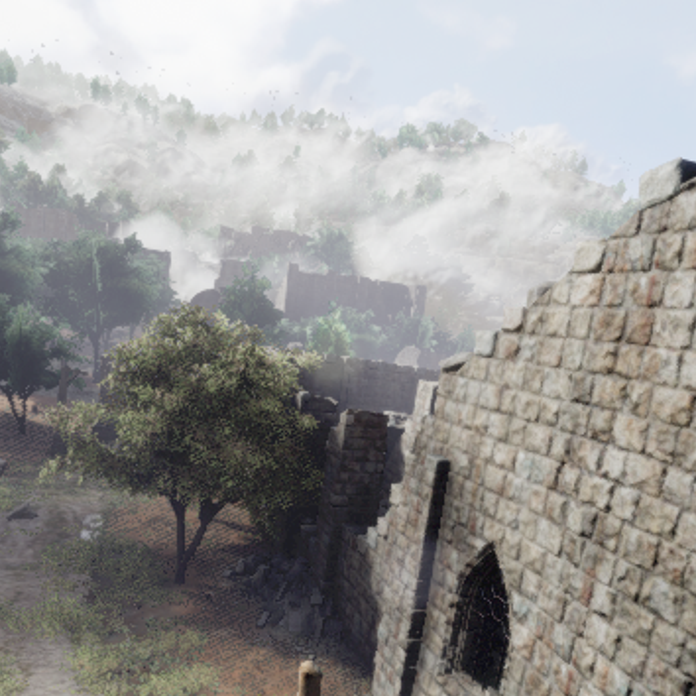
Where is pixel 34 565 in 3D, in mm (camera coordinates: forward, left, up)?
(18930, 9687, -6806)

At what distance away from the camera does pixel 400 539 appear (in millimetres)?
13426

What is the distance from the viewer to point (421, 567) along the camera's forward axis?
12512 mm

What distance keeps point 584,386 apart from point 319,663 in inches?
399

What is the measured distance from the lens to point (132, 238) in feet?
196

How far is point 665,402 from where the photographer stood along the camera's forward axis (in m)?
7.87

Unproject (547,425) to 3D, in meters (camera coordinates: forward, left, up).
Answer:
(9.96, -3.22, -1.31)

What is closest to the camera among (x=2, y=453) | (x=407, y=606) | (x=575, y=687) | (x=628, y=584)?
(x=628, y=584)

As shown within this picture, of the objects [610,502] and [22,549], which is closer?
[610,502]

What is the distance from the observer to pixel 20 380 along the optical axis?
37.0 metres

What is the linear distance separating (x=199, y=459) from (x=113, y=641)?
16.9 ft

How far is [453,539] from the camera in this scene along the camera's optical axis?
12.1 metres

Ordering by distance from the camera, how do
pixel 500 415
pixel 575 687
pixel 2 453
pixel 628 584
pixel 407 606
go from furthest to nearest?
pixel 2 453
pixel 407 606
pixel 500 415
pixel 575 687
pixel 628 584

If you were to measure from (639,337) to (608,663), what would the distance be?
176 inches

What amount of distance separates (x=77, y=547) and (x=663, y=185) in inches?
780

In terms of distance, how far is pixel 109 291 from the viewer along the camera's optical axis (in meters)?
59.3

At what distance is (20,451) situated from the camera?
33488 millimetres

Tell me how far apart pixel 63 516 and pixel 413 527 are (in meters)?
16.7

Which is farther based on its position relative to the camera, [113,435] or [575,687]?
[113,435]

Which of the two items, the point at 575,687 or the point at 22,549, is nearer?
the point at 575,687

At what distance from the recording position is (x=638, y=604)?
302 inches

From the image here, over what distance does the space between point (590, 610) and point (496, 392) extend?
4.23m

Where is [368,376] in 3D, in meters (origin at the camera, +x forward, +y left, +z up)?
(33.63, -1.13, -1.76)
